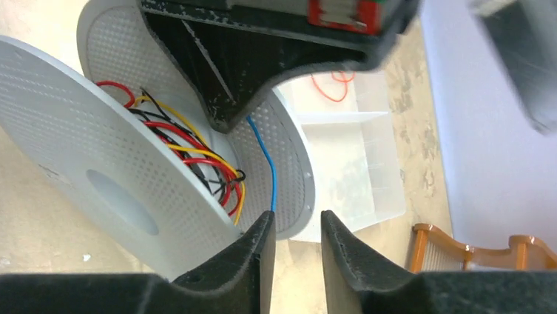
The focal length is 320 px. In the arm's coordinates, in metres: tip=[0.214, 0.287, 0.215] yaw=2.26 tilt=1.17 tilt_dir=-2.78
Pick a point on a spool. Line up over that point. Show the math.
Spool: pixel (48, 133)
Going straight down, the gripper lands at: (169, 225)
Offset right in the image ≈ -0.098 m
Offset up in the image ≈ 0.041 m
Image right, in the arm's axes = (cos(yaw), sin(yaw)) = (cos(2.26), sin(2.26)) = (-0.636, 0.772)
Image up, in the arm's axes = (-sin(yaw), cos(yaw)) = (-0.772, -0.636)
Move = offset right * image right + offset up * image up = -0.098 * (-0.636, 0.772) + 0.041 * (-0.772, -0.636) = (0.031, -0.102) m
New position = tip + move = (0.214, 0.287) + (0.031, -0.102) = (0.245, 0.185) m
Distance to move = sqrt(0.031^2 + (-0.102)^2) = 0.107 m
Already lined up (within 0.02 m)? 0.107 >= 0.02, so no
